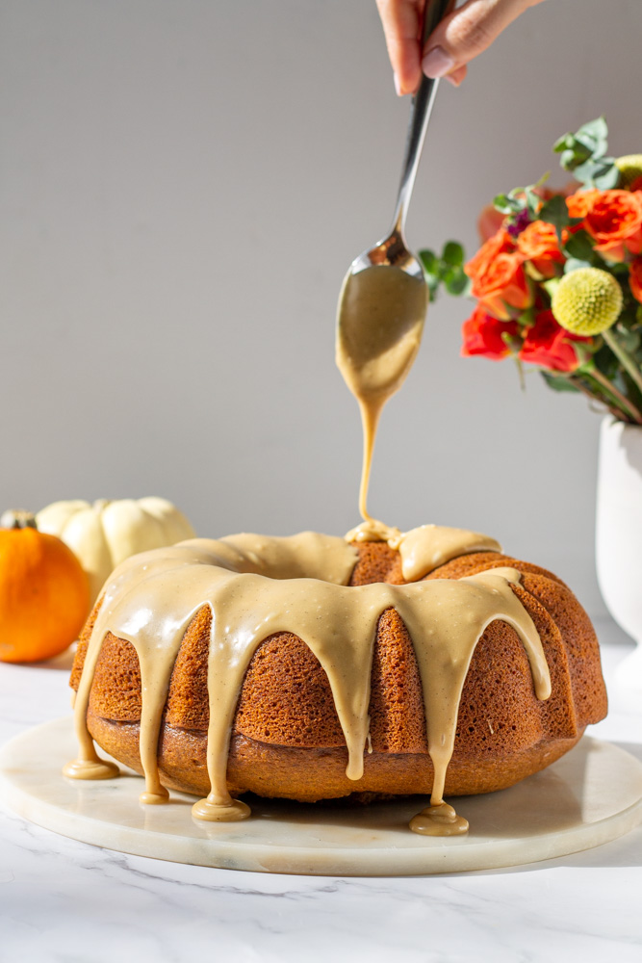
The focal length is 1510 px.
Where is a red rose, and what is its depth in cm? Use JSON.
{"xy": [551, 345], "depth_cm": 85.6}
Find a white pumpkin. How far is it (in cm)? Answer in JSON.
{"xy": [113, 531], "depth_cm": 102.2}
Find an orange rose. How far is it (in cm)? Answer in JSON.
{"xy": [500, 279], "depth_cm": 85.8}
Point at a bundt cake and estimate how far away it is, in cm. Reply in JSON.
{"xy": [334, 668], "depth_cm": 63.1}
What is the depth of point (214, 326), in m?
1.177
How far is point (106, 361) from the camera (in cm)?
118.7
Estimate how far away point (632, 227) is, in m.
0.809
